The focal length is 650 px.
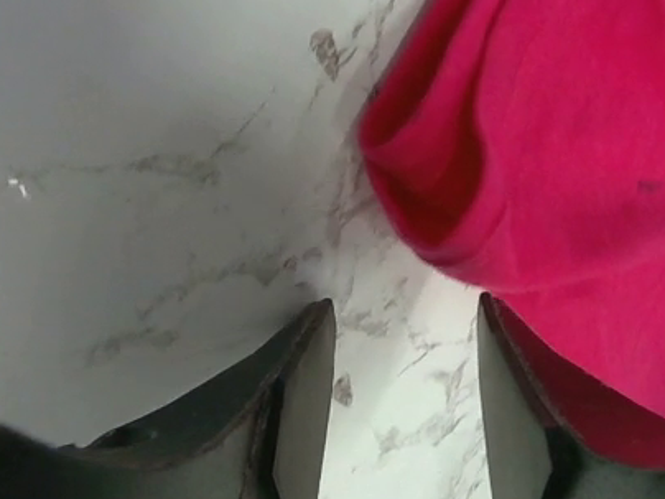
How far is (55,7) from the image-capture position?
0.324ft

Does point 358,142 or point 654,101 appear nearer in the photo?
point 358,142

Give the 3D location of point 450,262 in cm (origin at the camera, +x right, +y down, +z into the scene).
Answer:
(3.0, 0.3, 16.4)

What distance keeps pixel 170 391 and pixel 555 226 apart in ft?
0.381

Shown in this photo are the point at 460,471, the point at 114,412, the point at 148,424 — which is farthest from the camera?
the point at 460,471

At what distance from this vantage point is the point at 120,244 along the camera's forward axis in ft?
0.386

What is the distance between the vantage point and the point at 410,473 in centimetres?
20.1

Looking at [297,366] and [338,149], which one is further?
[338,149]

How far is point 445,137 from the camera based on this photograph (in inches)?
5.86

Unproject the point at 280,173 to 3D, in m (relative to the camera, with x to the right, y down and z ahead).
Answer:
(-0.010, -0.015, 0.133)

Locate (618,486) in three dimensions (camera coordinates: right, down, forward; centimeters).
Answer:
(2.3, 1.9, 4.9)

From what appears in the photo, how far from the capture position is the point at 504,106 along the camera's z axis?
158mm

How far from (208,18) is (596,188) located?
134 mm

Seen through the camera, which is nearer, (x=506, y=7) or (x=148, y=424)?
(x=148, y=424)

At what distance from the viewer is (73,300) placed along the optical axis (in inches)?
4.56

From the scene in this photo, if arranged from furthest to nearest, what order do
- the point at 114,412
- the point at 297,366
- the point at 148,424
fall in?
1. the point at 114,412
2. the point at 297,366
3. the point at 148,424

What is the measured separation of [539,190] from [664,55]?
6.6 centimetres

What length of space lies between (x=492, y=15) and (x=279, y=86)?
5.9cm

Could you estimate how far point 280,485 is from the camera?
0.089 metres

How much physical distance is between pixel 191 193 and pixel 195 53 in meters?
0.025

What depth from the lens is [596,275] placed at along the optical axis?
0.208 meters

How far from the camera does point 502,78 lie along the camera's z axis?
15.5 cm

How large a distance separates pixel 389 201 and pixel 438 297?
0.140 ft
